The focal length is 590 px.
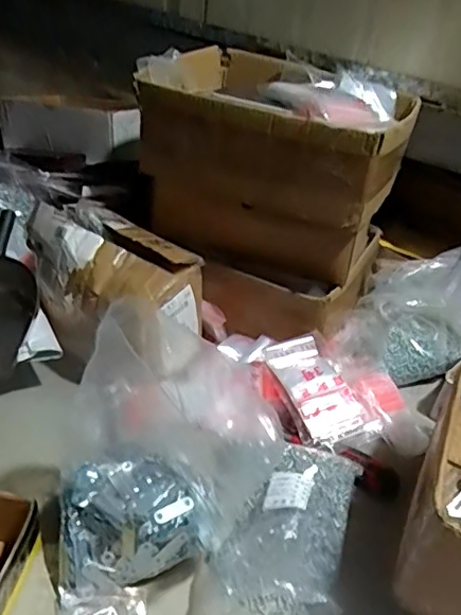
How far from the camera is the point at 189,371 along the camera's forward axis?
779 mm

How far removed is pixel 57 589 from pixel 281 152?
51.9cm

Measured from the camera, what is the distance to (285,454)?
2.078 ft

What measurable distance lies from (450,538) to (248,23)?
81.6 centimetres

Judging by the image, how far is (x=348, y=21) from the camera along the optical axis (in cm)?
86.3

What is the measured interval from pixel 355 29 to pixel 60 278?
0.544m

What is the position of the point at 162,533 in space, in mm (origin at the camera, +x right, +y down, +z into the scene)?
(-63, 210, 544)

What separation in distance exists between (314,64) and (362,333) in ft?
1.320

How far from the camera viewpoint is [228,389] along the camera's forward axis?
778 mm

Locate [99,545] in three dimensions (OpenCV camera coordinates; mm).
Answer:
(-122, 222, 546)

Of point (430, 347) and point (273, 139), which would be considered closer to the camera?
point (273, 139)

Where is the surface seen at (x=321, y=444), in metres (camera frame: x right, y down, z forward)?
(0.109, 0.164, 0.702)

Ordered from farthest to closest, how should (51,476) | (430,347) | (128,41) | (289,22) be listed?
(128,41)
(289,22)
(430,347)
(51,476)

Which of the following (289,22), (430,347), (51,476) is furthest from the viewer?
(289,22)

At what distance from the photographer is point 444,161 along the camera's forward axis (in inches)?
33.44

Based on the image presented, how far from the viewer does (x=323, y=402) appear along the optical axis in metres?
0.727

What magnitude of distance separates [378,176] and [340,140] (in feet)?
0.222

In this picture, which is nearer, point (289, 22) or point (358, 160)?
point (358, 160)

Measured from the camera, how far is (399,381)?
0.833 meters

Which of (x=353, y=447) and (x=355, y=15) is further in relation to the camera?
(x=355, y=15)

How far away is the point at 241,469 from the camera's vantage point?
0.640 metres

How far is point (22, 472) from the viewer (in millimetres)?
659
